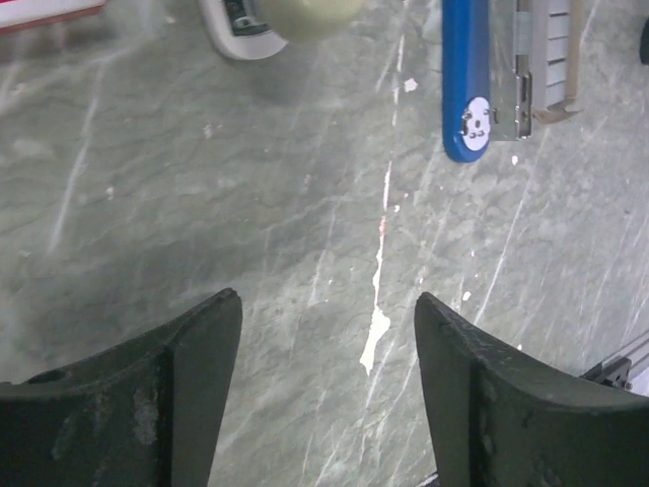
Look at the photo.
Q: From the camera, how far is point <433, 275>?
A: Maybe 25.6 centimetres.
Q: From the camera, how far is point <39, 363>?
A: Maybe 14.0 centimetres.
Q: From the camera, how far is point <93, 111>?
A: Maybe 13.4 centimetres.
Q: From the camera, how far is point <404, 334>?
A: Maybe 25.1 centimetres.
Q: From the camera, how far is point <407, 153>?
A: Maybe 22.0 centimetres.
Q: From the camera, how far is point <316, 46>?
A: Maybe 17.5 centimetres.
